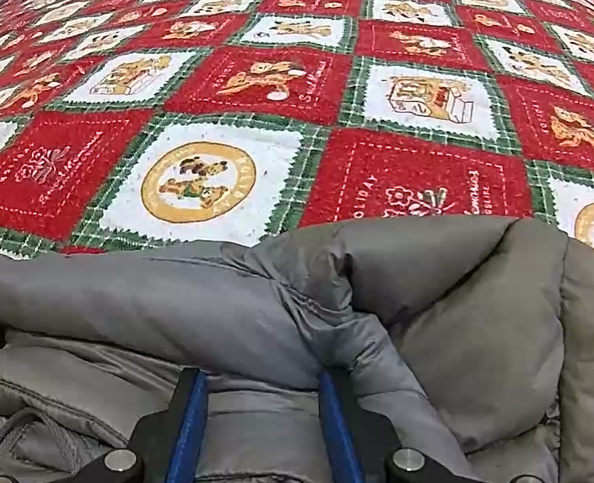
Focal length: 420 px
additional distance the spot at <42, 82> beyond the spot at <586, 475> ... 19.2 cm
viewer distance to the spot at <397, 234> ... 11.7 cm
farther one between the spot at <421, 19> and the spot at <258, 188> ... the spot at <421, 19>
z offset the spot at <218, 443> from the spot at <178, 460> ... 2.3 cm
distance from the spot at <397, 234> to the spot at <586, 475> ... 9.2 cm
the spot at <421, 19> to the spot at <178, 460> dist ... 38.1 cm
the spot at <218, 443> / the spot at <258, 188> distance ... 10.4 cm
